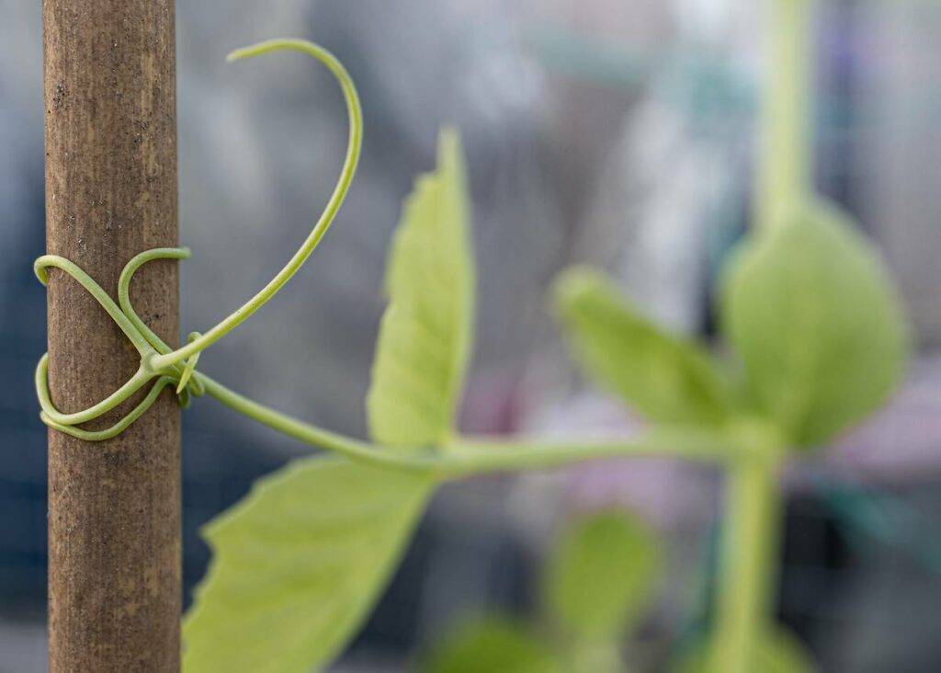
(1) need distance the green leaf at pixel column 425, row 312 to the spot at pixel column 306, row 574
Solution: approximately 1.0 inches
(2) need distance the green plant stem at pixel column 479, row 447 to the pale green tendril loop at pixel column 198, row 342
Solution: approximately 1.7 inches
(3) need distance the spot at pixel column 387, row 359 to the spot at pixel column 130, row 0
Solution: approximately 1.4 inches
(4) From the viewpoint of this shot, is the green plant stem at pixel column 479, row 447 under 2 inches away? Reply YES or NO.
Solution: NO
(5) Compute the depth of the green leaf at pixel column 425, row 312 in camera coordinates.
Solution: approximately 4.5 inches
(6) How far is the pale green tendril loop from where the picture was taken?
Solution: approximately 3.6 inches
